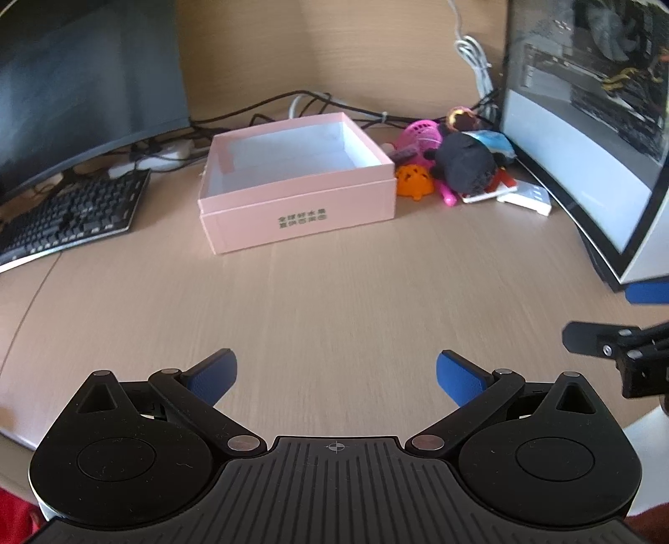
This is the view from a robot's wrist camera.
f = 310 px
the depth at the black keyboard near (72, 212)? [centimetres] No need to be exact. Roughly 36 centimetres.
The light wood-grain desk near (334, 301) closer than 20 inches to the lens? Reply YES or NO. YES.
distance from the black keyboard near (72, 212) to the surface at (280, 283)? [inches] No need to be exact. Roughly 16 inches.
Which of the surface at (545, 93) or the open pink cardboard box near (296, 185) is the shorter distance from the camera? The open pink cardboard box near (296, 185).
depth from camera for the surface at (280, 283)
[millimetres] Roughly 287 millimetres.
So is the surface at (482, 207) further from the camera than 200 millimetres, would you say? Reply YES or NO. YES.
